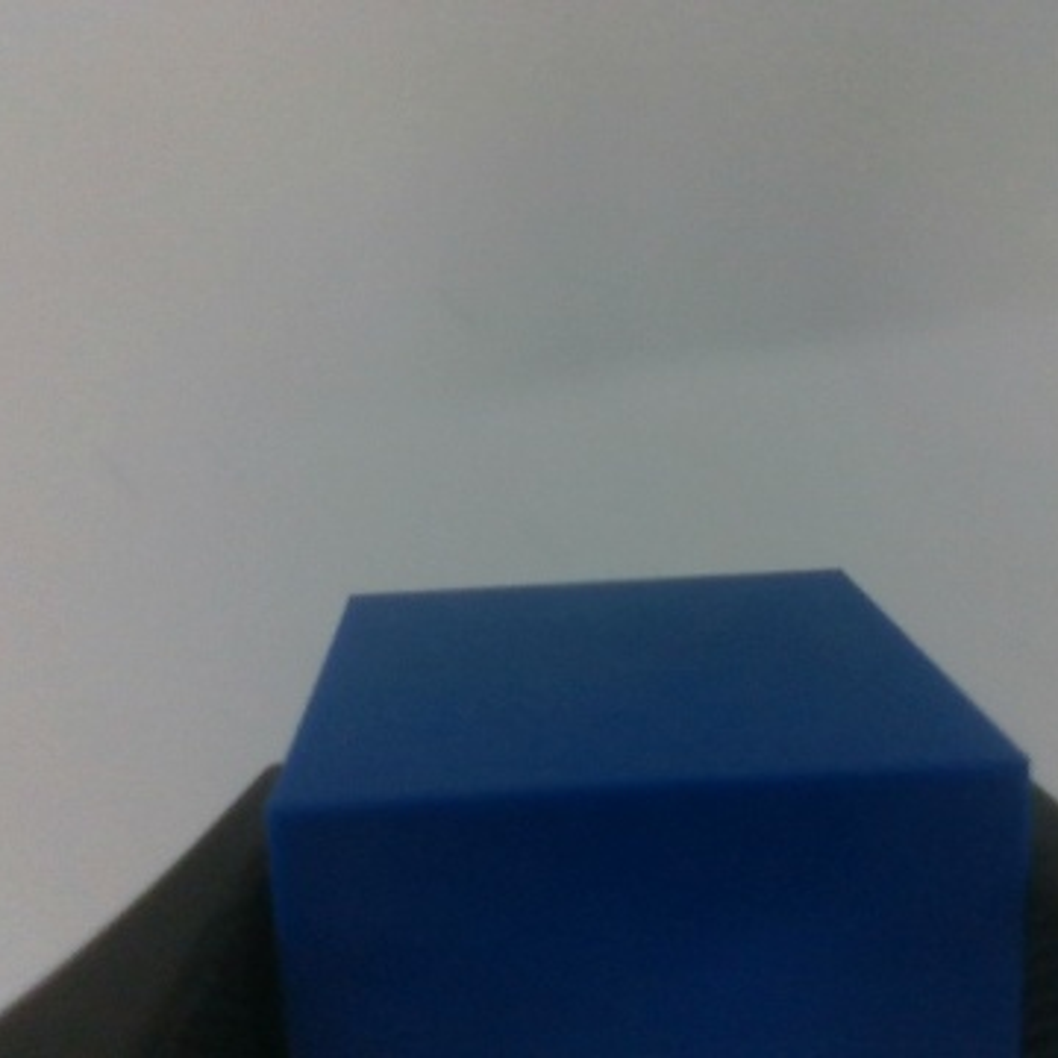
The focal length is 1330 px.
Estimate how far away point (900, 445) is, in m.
0.210
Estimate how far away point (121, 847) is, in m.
0.207
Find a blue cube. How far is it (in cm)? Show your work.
Location: (648, 809)
Opposite edges: (268, 814), (1027, 814)
Size in the image = 1027 - 268 = 759 px
Actual size ≈ 5.9 cm
Distance from the camera = focal length * actual size / size in the image = 1330 * 5.9 / 759 = 10.3 cm
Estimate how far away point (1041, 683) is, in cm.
22.0
